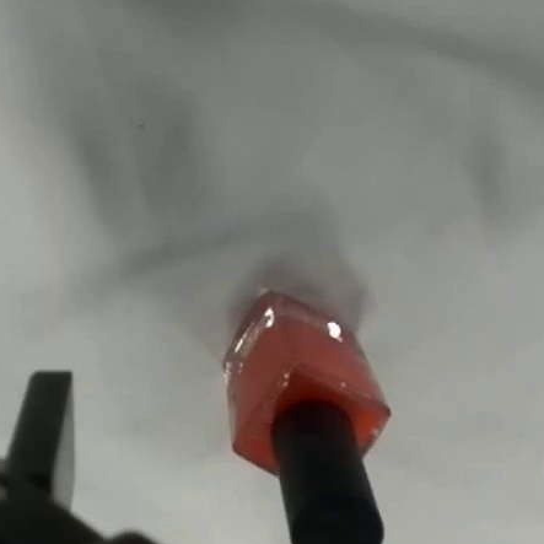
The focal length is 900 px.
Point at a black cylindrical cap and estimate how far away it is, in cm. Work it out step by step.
Location: (330, 505)
Opposite edges: (283, 495), (367, 478)
Apparent size = √((367 - 283)² + (495 - 478)²) = 86 px
Actual size ≈ 1.7 cm
Depth = focal length × actual size / apparent size = 900 × 1.7 / 86 = 17.8 cm
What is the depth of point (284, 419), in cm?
19.2
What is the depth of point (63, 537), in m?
0.10
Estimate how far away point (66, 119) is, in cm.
21.8
